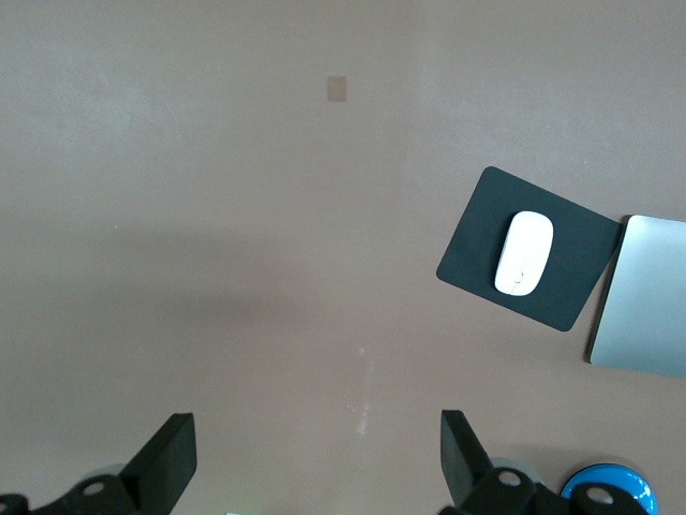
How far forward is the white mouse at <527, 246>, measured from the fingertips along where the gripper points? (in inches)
The fingertips would draw even with the white mouse at <527, 246> after a forward move of 14.6 in.
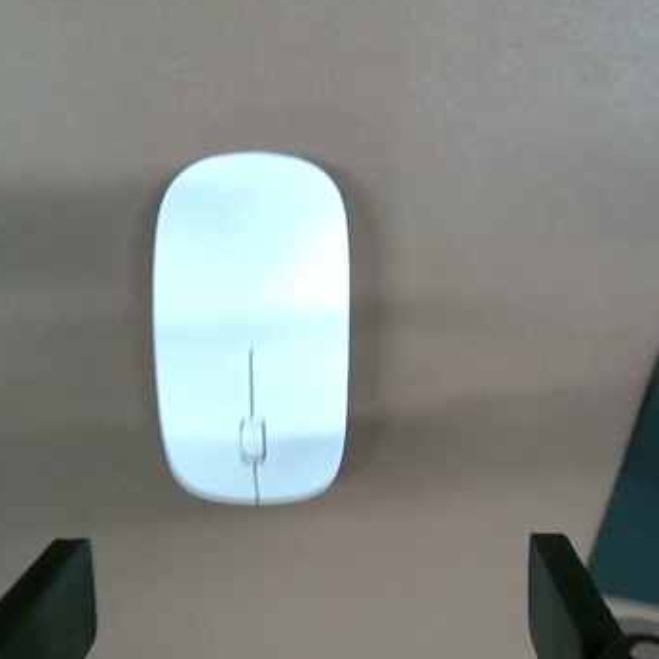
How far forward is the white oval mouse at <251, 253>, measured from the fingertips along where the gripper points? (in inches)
The fingertips would draw even with the white oval mouse at <251, 253> after a forward move of 2.3 in.
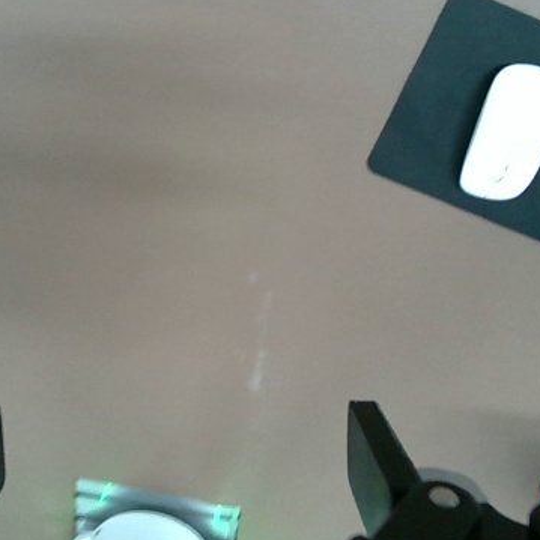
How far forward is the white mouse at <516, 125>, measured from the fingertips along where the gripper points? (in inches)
The fingertips would draw even with the white mouse at <516, 125> after a forward move of 11.8 in.
